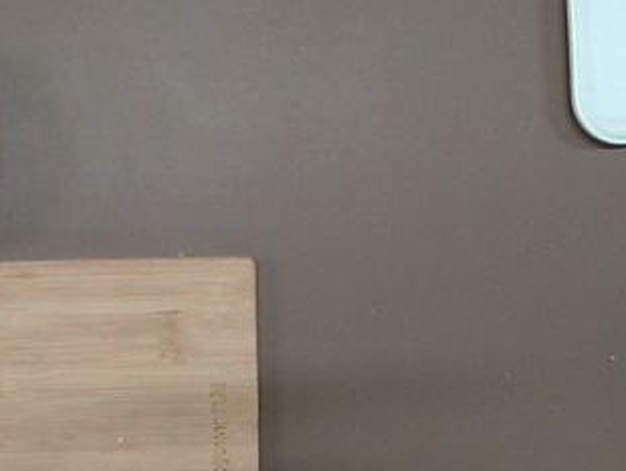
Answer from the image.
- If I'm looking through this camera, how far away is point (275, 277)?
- About 21.2 inches
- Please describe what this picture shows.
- The picture shows a plain grey-brown surface with part of a light wooden board at the lower left and part of a pale, round-cornered object at the upper right.
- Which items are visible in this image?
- A wooden board and a pale, round-cornered object.
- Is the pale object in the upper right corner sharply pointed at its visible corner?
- No, its visible corner is rounded.
